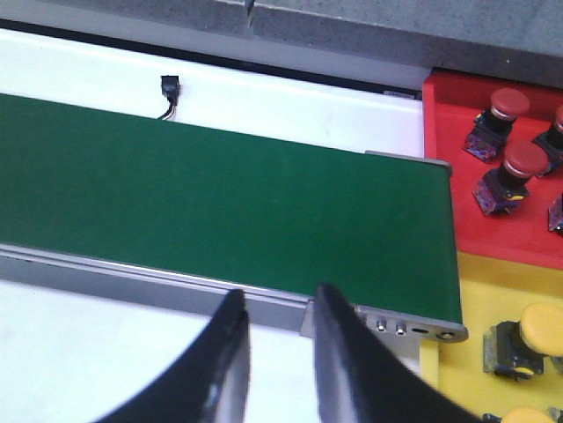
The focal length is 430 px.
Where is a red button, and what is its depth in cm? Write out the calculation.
Pixel: (507, 100)
Endpoints: (491, 102), (529, 102)
Span in the image = 529 - 491 = 38 px
Actual span ~ 3.6 cm
Depth = focal length * actual span / span in the image = 430 * 3.6 / 38 = 40.7 cm
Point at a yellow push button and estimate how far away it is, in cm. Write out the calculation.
Pixel: (542, 317)
Endpoints: (541, 302), (541, 353)
Span in the image = 353 - 302 = 51 px
Actual span ~ 3.5 cm
Depth = focal length * actual span / span in the image = 430 * 3.5 / 51 = 29.5 cm
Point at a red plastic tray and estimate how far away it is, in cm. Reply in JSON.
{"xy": [454, 97], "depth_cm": 52.5}
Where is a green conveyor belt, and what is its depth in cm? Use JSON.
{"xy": [186, 198], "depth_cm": 34.8}
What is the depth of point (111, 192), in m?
0.346
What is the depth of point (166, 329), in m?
0.355
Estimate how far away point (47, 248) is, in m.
0.314
